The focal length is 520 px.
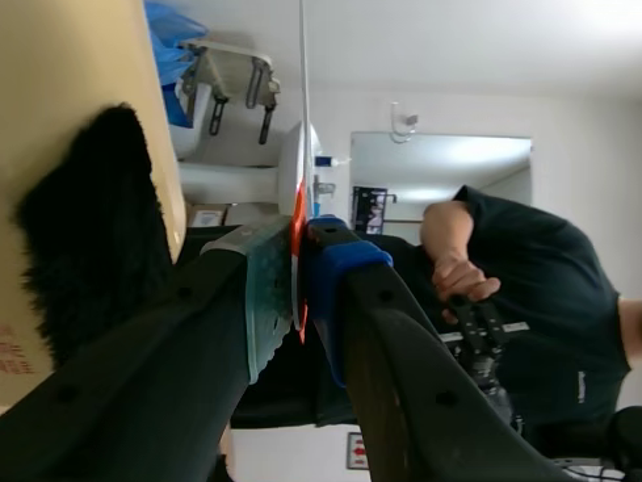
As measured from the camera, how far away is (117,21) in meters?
0.180

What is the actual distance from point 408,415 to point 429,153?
8.236 ft

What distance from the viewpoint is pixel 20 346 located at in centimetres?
16.6

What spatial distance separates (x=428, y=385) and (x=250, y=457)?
255.9cm

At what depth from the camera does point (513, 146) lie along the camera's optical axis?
2315 mm

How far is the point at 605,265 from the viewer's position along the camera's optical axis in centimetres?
222.4

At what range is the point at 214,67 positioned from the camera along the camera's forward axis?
2021 millimetres

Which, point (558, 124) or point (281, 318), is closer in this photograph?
point (281, 318)

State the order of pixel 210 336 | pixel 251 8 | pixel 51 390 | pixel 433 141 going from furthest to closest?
1. pixel 433 141
2. pixel 251 8
3. pixel 210 336
4. pixel 51 390

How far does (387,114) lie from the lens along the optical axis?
2350 millimetres

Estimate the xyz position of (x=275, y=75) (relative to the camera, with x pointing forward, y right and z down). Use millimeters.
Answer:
(2254, -202, -732)

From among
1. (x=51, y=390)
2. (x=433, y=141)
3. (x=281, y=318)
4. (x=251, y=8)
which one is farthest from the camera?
(x=433, y=141)

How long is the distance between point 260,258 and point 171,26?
1.833m

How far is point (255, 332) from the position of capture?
0.351 feet

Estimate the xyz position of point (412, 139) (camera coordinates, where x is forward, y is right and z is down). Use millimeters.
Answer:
(2387, 433, -477)

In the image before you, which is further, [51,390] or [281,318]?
[281,318]

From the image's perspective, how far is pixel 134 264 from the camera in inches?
7.19

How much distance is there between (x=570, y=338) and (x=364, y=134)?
66.62 inches

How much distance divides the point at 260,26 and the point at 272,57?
0.229m

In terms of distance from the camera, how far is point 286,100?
94.42 inches

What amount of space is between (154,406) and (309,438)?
2.475 m

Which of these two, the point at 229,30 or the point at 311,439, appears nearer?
the point at 229,30

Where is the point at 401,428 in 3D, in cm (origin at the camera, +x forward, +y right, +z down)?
(6.5, 1.0, 2.4)
